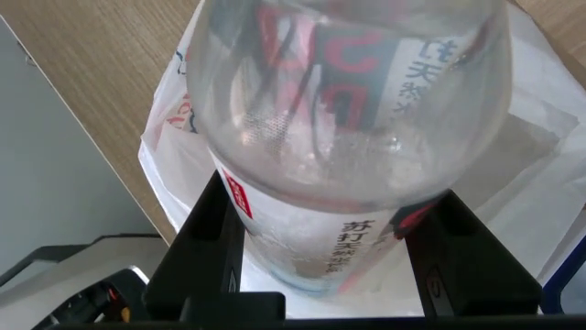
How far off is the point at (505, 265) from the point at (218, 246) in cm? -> Around 7.1 cm, point to point.
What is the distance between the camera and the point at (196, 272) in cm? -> About 7.1 cm.
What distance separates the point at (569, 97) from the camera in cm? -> Close to 22.0 cm.
